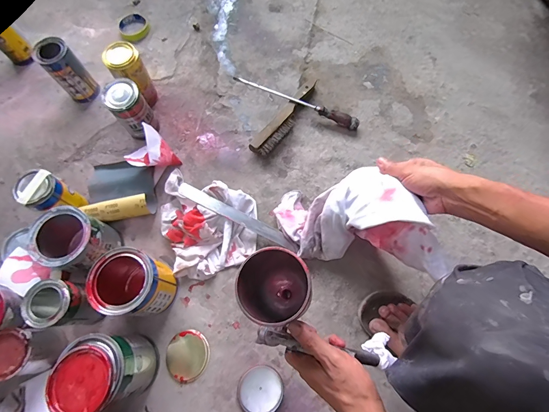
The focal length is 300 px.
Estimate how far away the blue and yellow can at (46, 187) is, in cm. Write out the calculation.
Endpoints: (29, 171), (79, 207)
Physical span ≈ 12.4 cm
Apparent span = √((79 - 29)² + (207 - 171)²) = 62 px
Distance = focal length · physical span / apparent span = 300 · 12.4 / 62 = 60.0 cm
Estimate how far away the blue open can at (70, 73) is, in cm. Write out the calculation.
Endpoints: (39, 40), (95, 98)
Physical span ≈ 18.9 cm
Apparent span = √((95 - 39)² + (98 - 40)²) = 81 px
Distance = focal length · physical span / apparent span = 300 · 18.9 / 81 = 70.0 cm
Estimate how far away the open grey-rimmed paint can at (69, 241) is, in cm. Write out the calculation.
Endpoints: (27, 249), (122, 240)
Physical span ≈ 18.2 cm
Apparent span = √((122 - 27)² + (249 - 240)²) = 95 px
Distance = focal length · physical span / apparent span = 300 · 18.2 / 95 = 57.5 cm
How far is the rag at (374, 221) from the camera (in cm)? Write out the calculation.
Endpoints: (272, 211), (438, 240)
Physical span ≈ 29.8 cm
Apparent span = √((438 - 272)² + (240 - 211)²) = 169 px
Distance = focal length · physical span / apparent span = 300 · 29.8 / 169 = 52.9 cm
